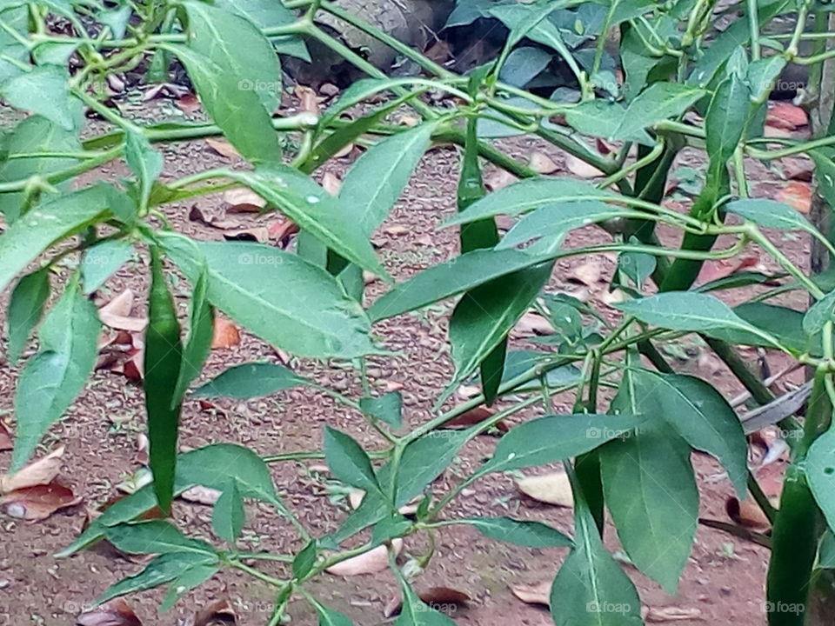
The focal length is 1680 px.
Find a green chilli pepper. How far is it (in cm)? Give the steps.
Position in the image: (163, 384)
Edges: (155, 246), (165, 512)
Size in the image = √((165 - 155)² + (512 - 246)²) = 266 px
Actual size ≈ 9.5 cm
Depth = focal length × actual size / size in the image = 1680 × 9.5 / 266 = 60.0 cm
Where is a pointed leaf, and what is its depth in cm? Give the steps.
Position in the image: (55, 369)
Edges: (15, 469), (77, 281)
Size in the image = √((77 - 15)² + (469 - 281)²) = 198 px
Actual size ≈ 6.7 cm
Depth = focal length × actual size / size in the image = 1680 × 6.7 / 198 = 56.8 cm
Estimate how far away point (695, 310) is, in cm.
68.1
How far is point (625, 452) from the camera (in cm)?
76.2
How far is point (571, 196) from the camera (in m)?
0.705
